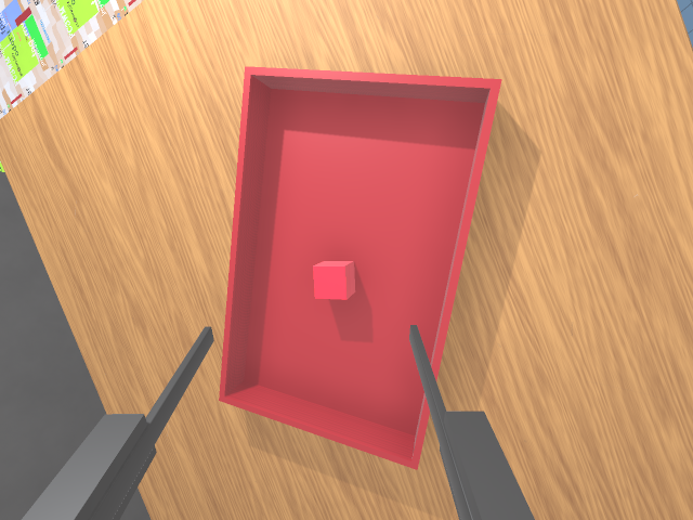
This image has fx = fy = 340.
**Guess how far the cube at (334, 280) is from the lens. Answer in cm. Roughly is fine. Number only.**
28

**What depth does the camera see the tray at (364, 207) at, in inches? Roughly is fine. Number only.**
12

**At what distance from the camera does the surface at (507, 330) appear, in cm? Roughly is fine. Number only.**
28

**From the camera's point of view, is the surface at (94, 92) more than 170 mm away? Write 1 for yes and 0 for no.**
1

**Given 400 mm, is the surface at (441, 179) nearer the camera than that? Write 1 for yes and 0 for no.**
1

